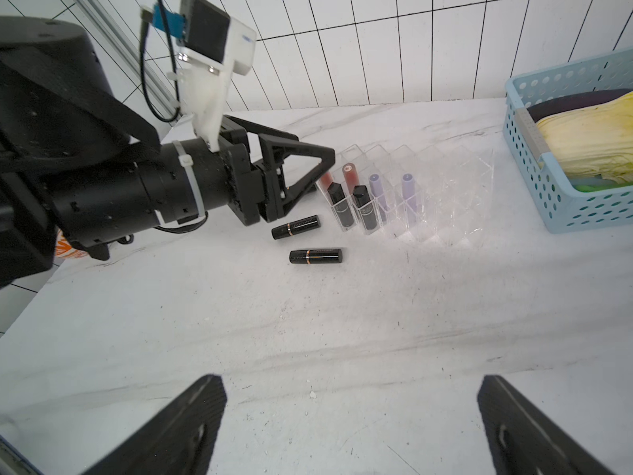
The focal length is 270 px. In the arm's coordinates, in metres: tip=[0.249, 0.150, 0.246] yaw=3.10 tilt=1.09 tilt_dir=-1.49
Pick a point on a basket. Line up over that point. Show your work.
Basket: at (528, 172)
Going straight down, the gripper lands at: (403, 422)
Offset right in the picture ≈ 0.200 m
Offset up in the picture ≈ 0.264 m
Picture right, in the arm's axes = (cos(yaw), sin(yaw)) = (cos(3.10), sin(3.10)) = (-0.999, 0.042)
Picture up, in the arm's axes = (-sin(yaw), cos(yaw)) = (-0.042, -0.999)
Move = offset right × picture right + offset up × picture up = 0.200 × (-0.999, 0.042) + 0.264 × (-0.042, -0.999) = (-0.211, -0.255) m
New position = tip + move = (0.249, 0.150) + (-0.211, -0.255) = (0.038, -0.105) m
Distance to move = √((-0.211)² + (-0.255)²) = 0.331 m
Lined up before moving (within 0.02 m)? 0.331 ≥ 0.02, so no
